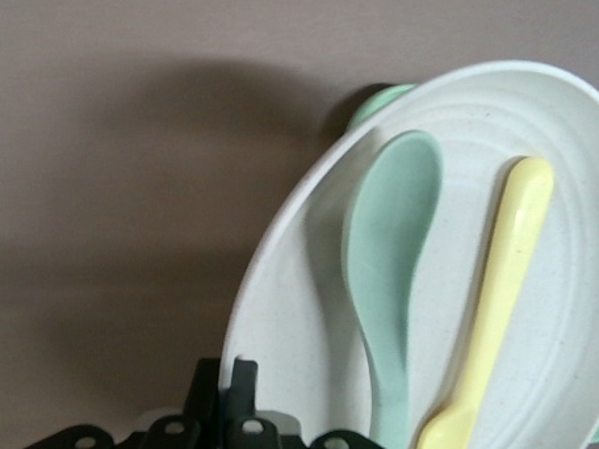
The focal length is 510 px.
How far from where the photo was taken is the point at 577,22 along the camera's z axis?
12.80 inches

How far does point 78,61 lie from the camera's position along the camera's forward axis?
0.695 feet

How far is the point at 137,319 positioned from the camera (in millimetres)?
256

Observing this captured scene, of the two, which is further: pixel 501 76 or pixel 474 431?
pixel 474 431

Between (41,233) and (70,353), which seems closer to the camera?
(41,233)

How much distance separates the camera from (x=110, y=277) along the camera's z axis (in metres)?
0.244

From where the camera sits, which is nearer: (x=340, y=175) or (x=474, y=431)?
(x=340, y=175)

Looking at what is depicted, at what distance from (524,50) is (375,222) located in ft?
0.708

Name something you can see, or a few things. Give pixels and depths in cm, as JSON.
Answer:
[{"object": "spoon", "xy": [390, 243], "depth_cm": 16.6}, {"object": "plate", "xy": [568, 331], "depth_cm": 24.6}, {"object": "fork", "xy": [489, 317], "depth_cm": 21.6}]

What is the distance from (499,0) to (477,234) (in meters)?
0.163

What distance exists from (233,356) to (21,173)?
0.447 ft

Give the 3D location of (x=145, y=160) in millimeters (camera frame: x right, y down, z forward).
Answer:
(-73, -30, 236)

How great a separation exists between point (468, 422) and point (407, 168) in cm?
12.3

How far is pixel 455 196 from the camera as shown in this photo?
19.8 centimetres

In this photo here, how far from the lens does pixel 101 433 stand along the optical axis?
112mm

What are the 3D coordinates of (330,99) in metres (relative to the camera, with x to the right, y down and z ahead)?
(0.016, -0.066, 0.268)

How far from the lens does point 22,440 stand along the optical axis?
248 millimetres

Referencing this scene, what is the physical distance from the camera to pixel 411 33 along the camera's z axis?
0.278 m
